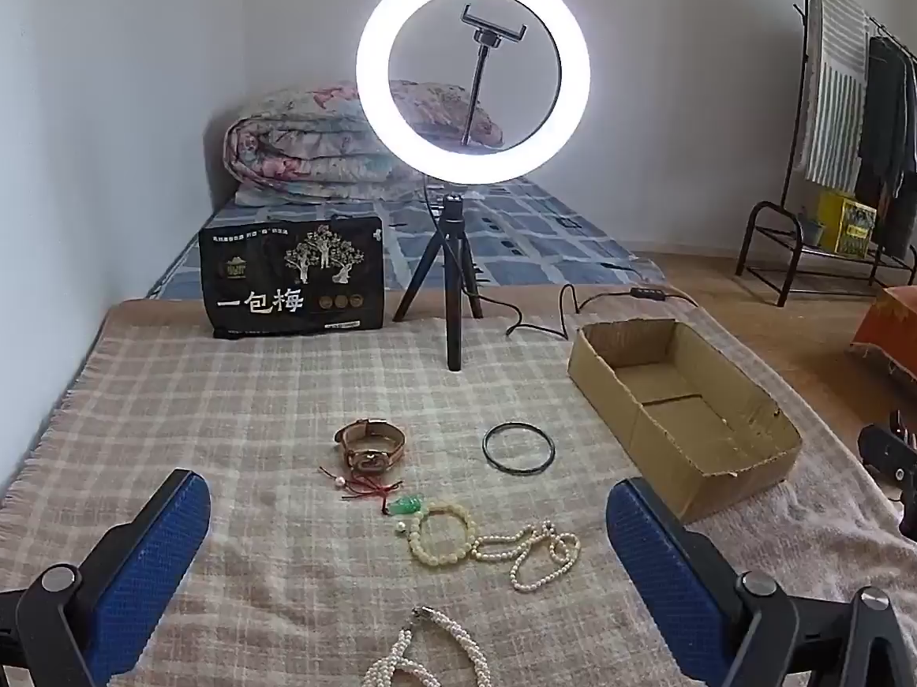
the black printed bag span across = 14.6 cm
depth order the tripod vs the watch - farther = The tripod
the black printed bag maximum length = 23.4 cm
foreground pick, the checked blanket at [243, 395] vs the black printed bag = The checked blanket
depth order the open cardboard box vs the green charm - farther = The open cardboard box
